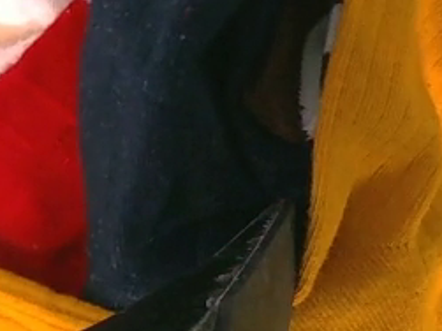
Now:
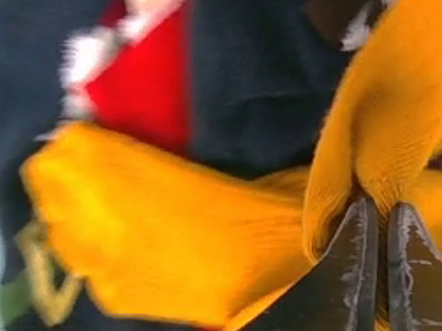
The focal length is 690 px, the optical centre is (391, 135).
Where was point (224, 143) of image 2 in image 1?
[109, 268]
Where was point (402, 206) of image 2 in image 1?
moved
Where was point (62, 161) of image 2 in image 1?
out of view
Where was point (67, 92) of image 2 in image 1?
out of view
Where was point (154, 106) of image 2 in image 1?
[1, 209]
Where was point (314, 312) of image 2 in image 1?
on the gripper
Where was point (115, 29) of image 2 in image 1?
out of view
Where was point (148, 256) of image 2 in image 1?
out of view
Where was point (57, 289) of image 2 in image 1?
out of view
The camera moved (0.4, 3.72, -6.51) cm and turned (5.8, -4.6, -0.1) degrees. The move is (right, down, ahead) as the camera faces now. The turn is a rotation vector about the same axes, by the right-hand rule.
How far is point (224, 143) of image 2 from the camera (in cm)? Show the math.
In image 1: (109, 268)
Lens distortion: small
With the camera's turn undone = (109, 268) rotated by (-5.8, 4.6, 0.1) degrees = (165, 337)
Shift in y = 337 - 143 = 194 px
Pixels from centre = 337 - 135 = 202 px
Depth = (focal length * move down - pixels from centre * move ahead) / shift = (690 * 3.72 - 202 * (-6.51)) / 194 = (2566.8 - (-1315.02)) / 194 = 3881.82 / 194 = 20.0 cm
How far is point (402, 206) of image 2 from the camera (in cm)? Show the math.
In image 1: it moved, so can't triangulate
Depth by eye: about 13.9 cm
